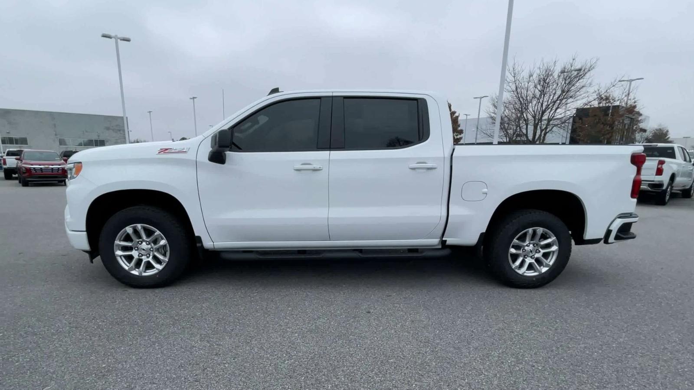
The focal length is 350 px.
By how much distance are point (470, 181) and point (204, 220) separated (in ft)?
8.61

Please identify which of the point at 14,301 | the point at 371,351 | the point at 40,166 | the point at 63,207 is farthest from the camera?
the point at 40,166

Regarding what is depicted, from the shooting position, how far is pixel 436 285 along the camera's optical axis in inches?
145

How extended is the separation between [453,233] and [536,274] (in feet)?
3.19

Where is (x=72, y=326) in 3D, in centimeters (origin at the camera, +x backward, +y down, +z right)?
(-281, 106, -222)

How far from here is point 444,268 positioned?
4234 millimetres

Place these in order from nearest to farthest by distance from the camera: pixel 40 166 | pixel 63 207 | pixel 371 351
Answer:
pixel 371 351
pixel 63 207
pixel 40 166

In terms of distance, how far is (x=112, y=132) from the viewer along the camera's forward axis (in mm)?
47781

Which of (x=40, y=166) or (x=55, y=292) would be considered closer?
(x=55, y=292)

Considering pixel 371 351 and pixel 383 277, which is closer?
pixel 371 351

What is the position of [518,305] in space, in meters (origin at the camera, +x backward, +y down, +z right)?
(-3.21, 1.03, 1.59)

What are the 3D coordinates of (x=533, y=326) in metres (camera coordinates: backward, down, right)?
(-2.84, 1.08, 1.53)

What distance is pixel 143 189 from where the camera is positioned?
11.2 ft

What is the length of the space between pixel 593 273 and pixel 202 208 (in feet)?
14.6

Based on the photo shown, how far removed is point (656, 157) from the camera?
392 inches

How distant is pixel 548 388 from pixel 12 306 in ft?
14.4

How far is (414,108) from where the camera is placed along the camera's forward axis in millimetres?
3561

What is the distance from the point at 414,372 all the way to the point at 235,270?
8.44 ft

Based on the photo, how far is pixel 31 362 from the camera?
2336 mm

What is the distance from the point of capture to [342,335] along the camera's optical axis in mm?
2703

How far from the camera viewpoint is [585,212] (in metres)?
3.48

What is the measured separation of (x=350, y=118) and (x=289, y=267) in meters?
1.94

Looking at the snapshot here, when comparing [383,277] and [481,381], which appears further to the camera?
[383,277]
